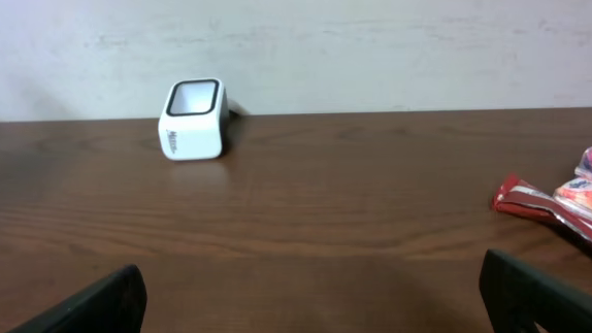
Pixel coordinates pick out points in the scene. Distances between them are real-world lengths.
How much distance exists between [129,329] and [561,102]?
0.694 m

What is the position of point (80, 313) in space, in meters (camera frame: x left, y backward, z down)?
(0.045, -0.071, 0.031)

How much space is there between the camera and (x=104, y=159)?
0.521 meters

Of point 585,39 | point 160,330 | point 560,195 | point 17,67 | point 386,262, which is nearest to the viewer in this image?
point 160,330

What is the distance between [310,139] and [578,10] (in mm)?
440

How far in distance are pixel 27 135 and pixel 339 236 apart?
24.43 inches

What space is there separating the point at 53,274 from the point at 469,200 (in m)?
0.439

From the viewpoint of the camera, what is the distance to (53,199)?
43.8 centimetres

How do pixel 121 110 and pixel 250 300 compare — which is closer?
pixel 250 300

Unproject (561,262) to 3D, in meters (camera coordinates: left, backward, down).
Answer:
(-0.238, -0.292, 0.086)

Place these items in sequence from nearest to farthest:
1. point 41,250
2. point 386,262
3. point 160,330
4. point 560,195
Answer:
1. point 160,330
2. point 386,262
3. point 560,195
4. point 41,250

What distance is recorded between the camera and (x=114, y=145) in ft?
1.830

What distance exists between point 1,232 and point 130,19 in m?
0.369

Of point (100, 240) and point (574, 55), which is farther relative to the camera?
point (574, 55)

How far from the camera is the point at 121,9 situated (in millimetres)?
552

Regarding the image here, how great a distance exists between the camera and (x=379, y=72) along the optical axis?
559mm

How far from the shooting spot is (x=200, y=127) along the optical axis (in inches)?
18.47

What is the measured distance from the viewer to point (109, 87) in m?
0.625

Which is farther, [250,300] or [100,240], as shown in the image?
[100,240]

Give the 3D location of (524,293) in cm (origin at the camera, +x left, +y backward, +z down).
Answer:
(-5.3, -7.6, 2.9)

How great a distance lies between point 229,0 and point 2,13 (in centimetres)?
40.0

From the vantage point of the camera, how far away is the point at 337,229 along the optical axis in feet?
1.151

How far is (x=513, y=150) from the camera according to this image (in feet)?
1.503
